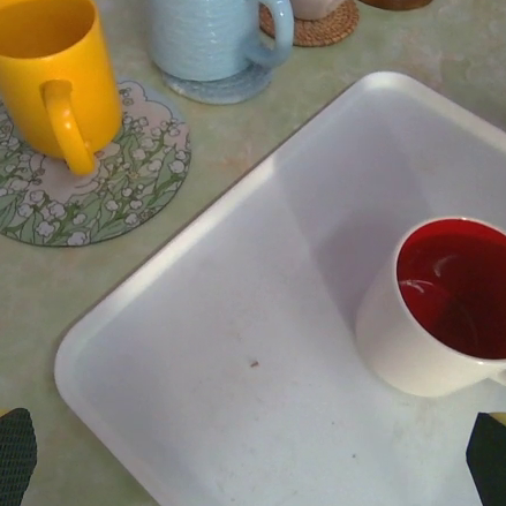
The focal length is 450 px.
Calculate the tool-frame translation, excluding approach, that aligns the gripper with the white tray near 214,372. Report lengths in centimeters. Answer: left 2, down 12
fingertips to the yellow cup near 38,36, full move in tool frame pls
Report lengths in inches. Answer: left 6, up 2, forward 12
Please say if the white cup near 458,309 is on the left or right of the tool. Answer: right
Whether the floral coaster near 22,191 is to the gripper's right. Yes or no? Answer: no
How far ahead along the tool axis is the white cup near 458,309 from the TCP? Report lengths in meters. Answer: 0.18
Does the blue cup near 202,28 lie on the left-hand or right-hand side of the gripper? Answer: left
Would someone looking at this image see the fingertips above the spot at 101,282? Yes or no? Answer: no
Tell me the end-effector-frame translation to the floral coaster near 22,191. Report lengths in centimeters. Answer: left 17, down 5, forward 25
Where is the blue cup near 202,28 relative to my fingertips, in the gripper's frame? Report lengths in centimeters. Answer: left 4, up 6, forward 33
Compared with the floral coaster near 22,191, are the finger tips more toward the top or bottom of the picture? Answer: bottom
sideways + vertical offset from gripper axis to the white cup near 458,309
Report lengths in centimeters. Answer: right 14, down 10
